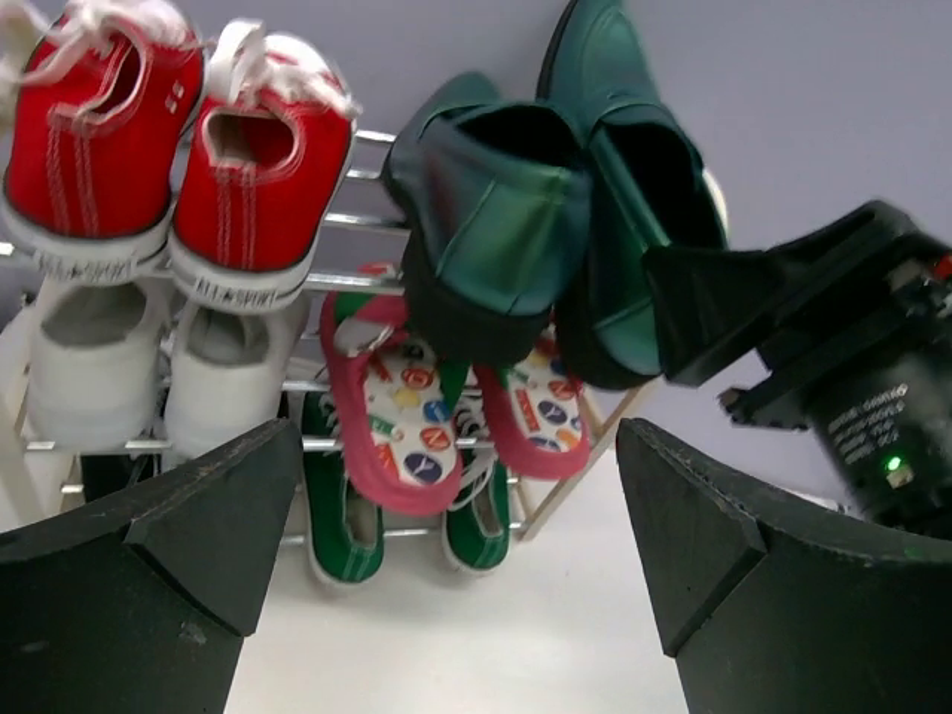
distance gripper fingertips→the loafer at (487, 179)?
6.0 in.
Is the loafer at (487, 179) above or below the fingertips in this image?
Above.
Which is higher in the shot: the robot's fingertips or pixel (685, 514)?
The robot's fingertips.
